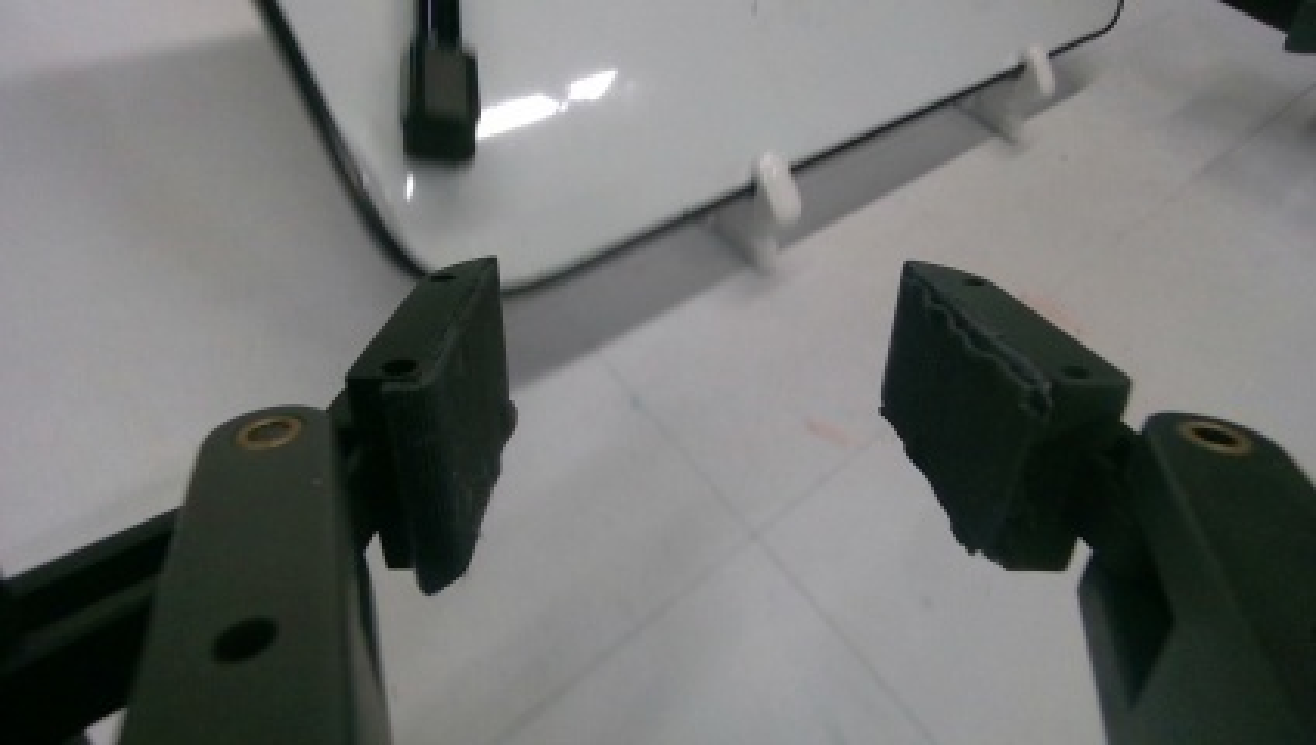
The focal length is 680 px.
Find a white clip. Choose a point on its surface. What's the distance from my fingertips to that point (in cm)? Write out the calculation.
Where the fingertips would meet: pixel (687, 343), depth: about 10.8 cm
White clip: pixel (752, 225), depth: about 22.4 cm
Ahead = object depth - fingertip depth = 22.4 - 10.8 = 11.6 cm
Right of the fingertips: about 2.7 cm
Down from the fingertips: about -4.5 cm
Distance = sqrt(ahead^2 + right^2 + down^2) = sqrt(11.6^2 + 2.7^2 + (-4.5)^2) = 12.7 cm
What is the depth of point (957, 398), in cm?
9.3
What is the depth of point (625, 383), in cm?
19.8
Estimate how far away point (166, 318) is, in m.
0.18
